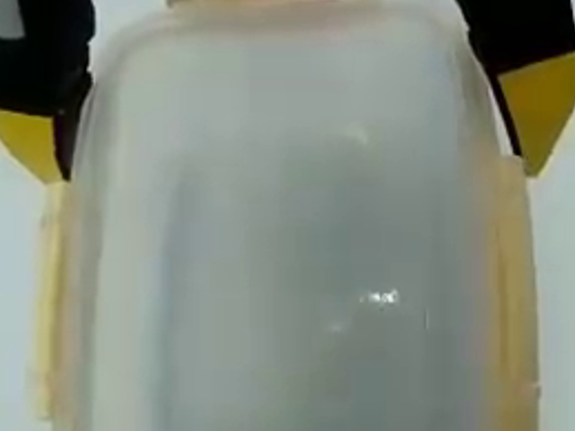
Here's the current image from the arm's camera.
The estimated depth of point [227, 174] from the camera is 14 centimetres.
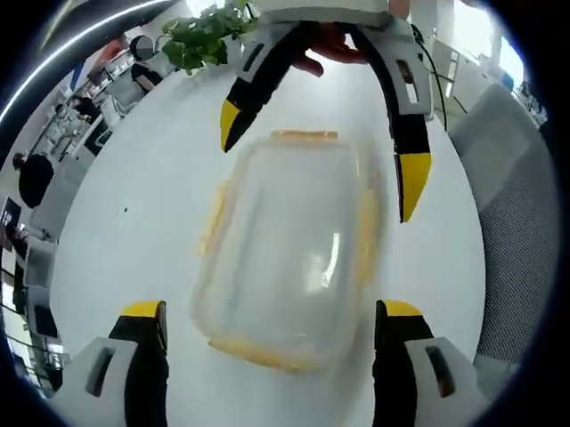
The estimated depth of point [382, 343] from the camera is 6 centimetres.
